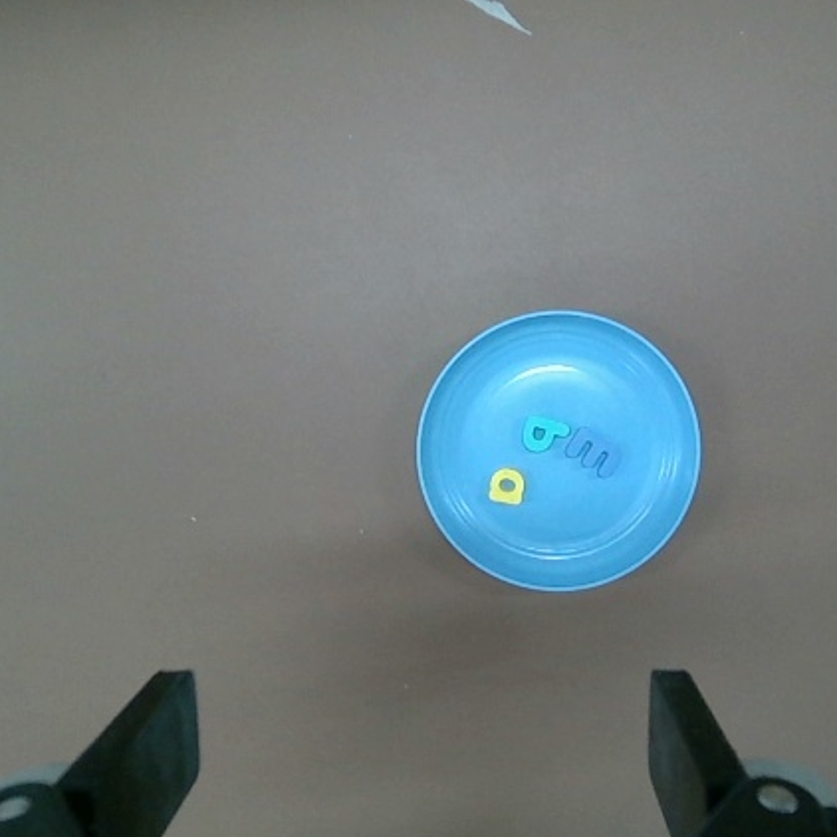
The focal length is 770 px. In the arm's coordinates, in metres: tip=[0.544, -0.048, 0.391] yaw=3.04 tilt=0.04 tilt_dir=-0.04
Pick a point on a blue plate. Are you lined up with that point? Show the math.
Blue plate: pixel (558, 447)
Spot straight below the gripper: (483, 434)
Gap right in the image ≈ 0.053 m
Gap up in the image ≈ -0.010 m
Image right, in the arm's axes = (cos(yaw), sin(yaw)) = (cos(3.04), sin(3.04)) = (-0.995, 0.101)
Image up, in the arm's axes = (-sin(yaw), cos(yaw)) = (-0.101, -0.995)
Move = gap right × image right + gap up × image up = 0.053 × (-0.995, 0.101) + (-0.010) × (-0.101, -0.995) = (-0.052, 0.015) m
New position = tip + move = (0.544, -0.048) + (-0.052, 0.015) = (0.492, -0.033) m
Length of the move = √((-0.052)² + 0.015²) = 0.054 m
Lined up (within 0.02 m)? 0.054 ≥ 0.02, so no
